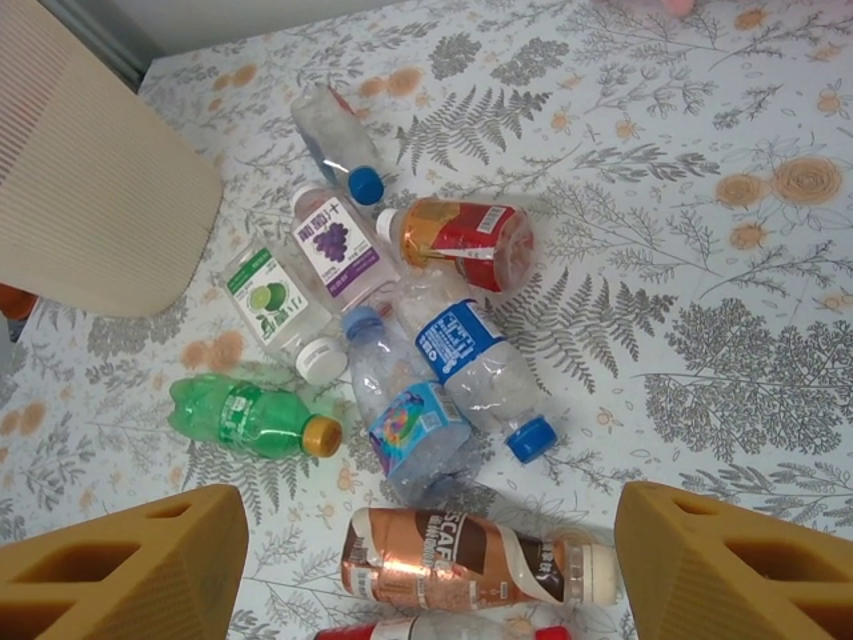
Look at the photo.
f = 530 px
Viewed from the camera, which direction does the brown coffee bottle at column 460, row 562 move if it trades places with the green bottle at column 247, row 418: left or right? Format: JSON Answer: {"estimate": "left"}
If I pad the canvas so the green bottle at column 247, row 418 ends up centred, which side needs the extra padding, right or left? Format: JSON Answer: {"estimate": "left"}
